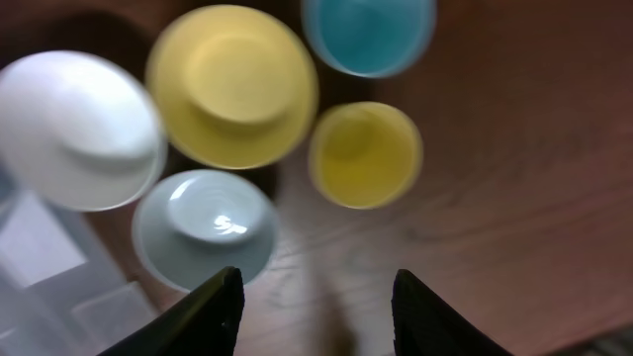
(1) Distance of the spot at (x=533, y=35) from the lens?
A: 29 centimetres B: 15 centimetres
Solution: A
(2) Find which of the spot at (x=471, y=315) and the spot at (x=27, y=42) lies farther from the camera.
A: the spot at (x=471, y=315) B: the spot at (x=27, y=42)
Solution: A
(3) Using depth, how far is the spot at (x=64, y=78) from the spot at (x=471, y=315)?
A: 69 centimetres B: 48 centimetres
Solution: B
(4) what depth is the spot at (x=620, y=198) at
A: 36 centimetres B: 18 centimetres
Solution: A
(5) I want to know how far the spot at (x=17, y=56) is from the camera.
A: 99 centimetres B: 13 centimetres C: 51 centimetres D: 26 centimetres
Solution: D
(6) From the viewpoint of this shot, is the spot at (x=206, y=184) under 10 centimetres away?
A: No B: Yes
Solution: A
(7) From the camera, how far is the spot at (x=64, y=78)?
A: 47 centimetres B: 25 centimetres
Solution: B
